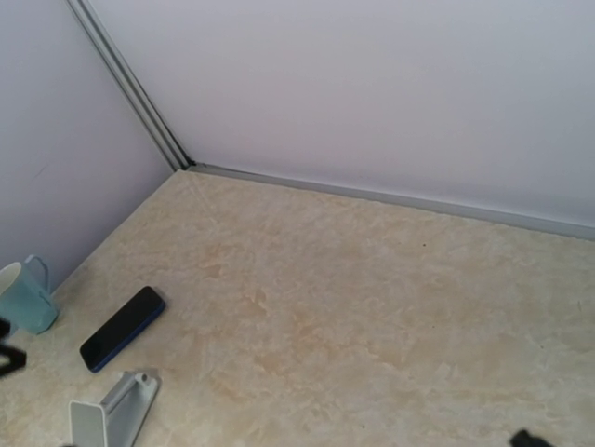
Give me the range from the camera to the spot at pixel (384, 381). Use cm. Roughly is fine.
45 centimetres
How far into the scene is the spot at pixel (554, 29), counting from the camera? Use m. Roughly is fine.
0.37 metres
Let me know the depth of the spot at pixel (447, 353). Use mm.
444 millimetres
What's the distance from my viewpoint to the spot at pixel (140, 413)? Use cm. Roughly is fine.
54 centimetres
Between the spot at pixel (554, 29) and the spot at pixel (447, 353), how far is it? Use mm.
320 millimetres
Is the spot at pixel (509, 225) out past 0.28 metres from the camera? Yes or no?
Yes
